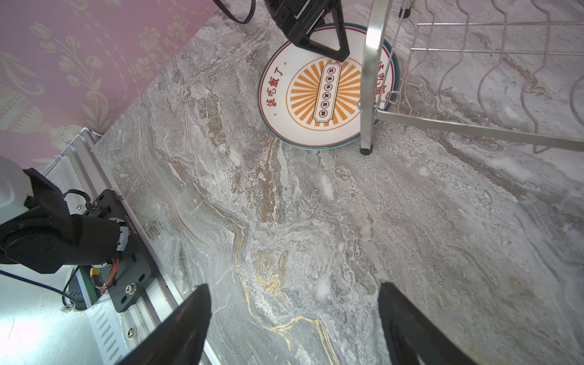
- the white sunburst plate at [309, 94] from gripper fingertips (centimeters): 28.4
